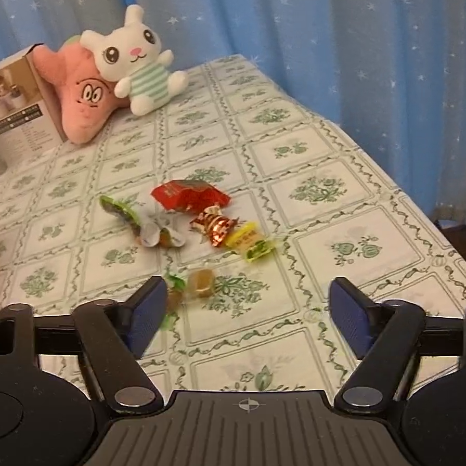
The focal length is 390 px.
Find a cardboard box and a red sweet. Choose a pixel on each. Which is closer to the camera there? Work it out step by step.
Cardboard box: pixel (19, 107), depth ≈ 60.4 cm
Red sweet: pixel (181, 194), depth ≈ 36.1 cm
Comparison: 36.1 < 60.4
Closer: red sweet
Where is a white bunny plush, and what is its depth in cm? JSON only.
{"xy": [129, 57], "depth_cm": 59.1}
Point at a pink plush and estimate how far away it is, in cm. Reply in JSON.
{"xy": [88, 100], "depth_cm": 62.4}
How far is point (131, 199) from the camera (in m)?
0.440
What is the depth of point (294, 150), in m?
0.439
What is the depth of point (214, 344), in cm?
26.0
